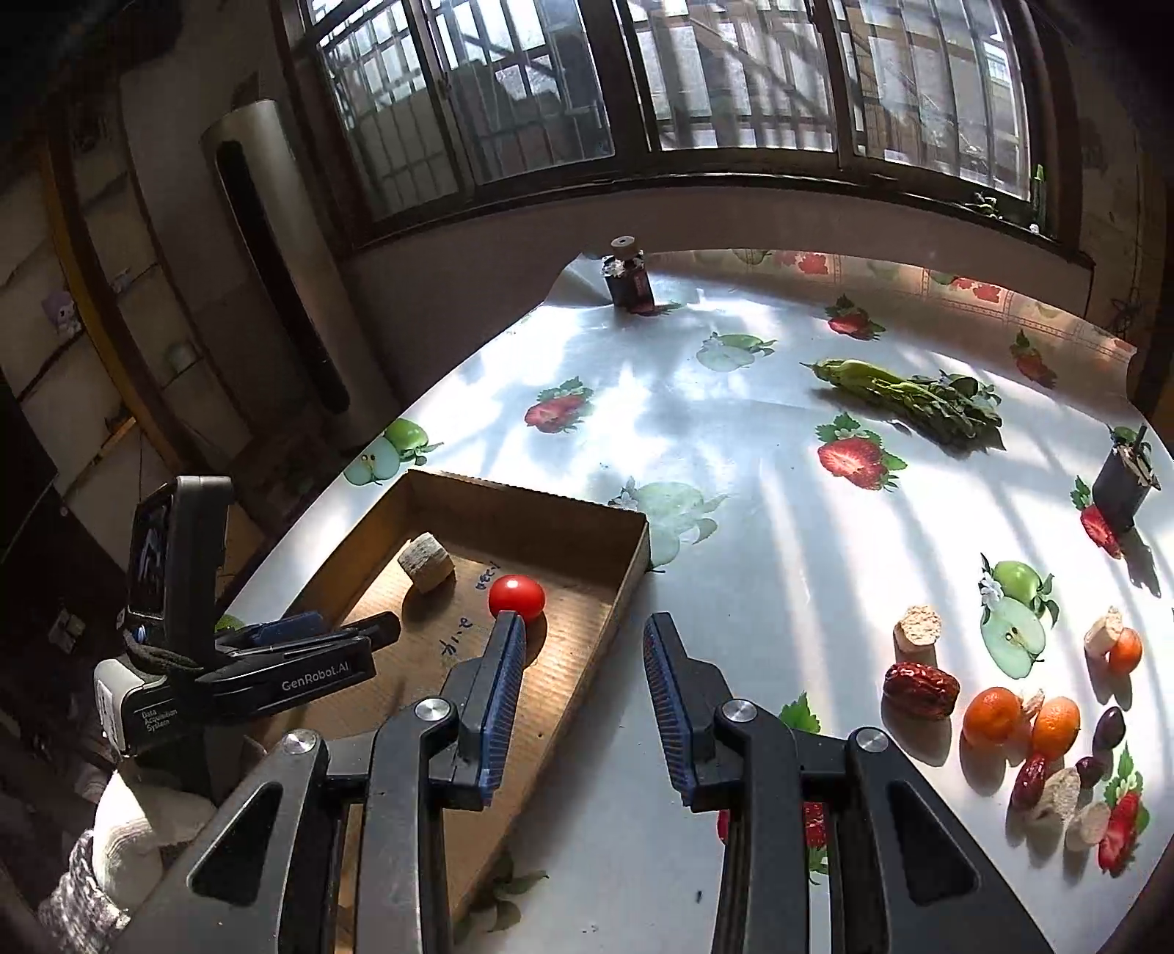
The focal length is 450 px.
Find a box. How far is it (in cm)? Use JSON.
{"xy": [585, 551], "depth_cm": 28.2}
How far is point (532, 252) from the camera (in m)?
1.277
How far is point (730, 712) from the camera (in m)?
0.076
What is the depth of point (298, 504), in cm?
161.0
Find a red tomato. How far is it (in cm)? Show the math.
Pixel: (515, 591)
Opposite edges: (489, 592), (544, 602)
Size in the image = sqrt((544 - 489)^2 + (602 - 592)^2) = 56 px
Real size: about 3.3 cm
Depth = focal length * real size / size in the image = 450 * 3.3 / 56 = 26.5 cm
